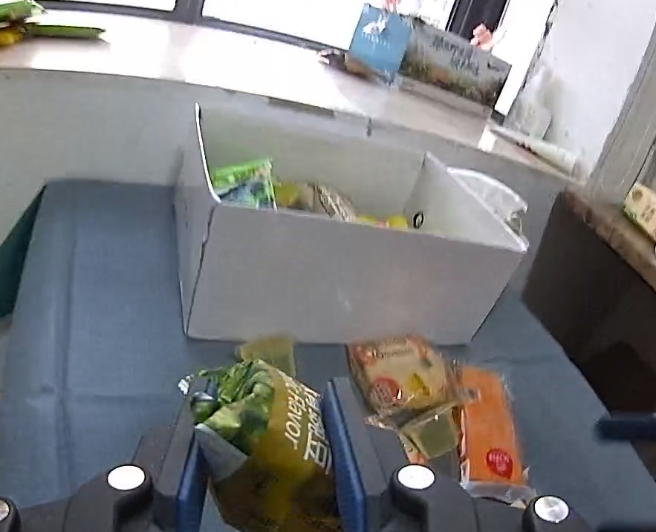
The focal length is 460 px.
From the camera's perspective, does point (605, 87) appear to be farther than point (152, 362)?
Yes

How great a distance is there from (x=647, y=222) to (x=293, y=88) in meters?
0.738

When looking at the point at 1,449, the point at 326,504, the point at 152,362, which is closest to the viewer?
the point at 326,504

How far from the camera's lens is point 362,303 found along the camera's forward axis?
365mm

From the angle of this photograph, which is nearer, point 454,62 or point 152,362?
point 152,362

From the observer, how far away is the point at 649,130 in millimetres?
799

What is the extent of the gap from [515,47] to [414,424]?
1.076 m

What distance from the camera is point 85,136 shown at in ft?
1.430

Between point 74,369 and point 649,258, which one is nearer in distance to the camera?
point 74,369

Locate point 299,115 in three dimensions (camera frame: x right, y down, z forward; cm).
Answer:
(-3.1, -18.1, 52.9)

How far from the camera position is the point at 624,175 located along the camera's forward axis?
0.846 m

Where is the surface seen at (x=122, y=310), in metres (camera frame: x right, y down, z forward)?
(-0.160, 0.035, 0.333)

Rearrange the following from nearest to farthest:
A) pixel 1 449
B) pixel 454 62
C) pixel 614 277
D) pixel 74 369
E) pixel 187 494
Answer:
1. pixel 187 494
2. pixel 1 449
3. pixel 74 369
4. pixel 454 62
5. pixel 614 277

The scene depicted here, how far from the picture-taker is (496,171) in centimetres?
70.9

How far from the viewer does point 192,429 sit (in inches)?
3.53

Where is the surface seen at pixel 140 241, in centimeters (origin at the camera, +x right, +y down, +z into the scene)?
(-17.8, -2.4, 41.0)

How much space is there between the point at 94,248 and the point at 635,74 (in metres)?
0.968

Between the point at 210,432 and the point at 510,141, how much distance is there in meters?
0.934

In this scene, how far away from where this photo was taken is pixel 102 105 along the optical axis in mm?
425

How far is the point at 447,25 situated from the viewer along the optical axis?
44.20 inches

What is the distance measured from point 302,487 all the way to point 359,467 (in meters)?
0.018

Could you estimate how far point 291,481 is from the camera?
9.1 centimetres

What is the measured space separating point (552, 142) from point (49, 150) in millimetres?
949
